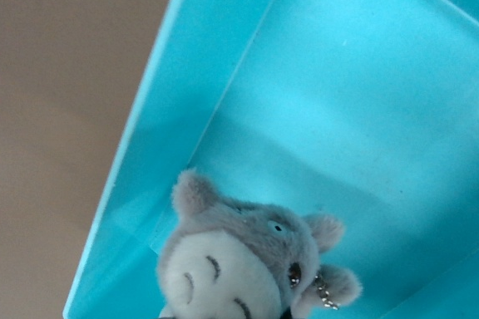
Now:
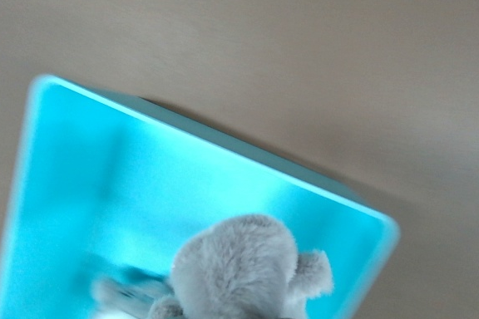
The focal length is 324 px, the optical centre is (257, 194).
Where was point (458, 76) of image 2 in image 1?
out of view
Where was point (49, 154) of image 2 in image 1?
out of view
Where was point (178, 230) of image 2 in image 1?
[329, 148]
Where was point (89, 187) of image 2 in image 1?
[225, 60]
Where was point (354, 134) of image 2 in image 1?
out of view
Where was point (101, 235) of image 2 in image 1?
[220, 134]
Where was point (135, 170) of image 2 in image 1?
[292, 47]
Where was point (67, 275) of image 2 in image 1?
[169, 177]
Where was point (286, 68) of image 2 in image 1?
out of view
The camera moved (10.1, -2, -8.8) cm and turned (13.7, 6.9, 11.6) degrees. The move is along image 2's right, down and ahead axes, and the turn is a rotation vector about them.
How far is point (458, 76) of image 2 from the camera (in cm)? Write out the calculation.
In image 1: out of view, so can't triangulate
Estimated depth ≈ 26.6 cm
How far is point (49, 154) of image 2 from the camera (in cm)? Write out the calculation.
In image 1: out of view, so can't triangulate
Estimated depth ≈ 23.2 cm
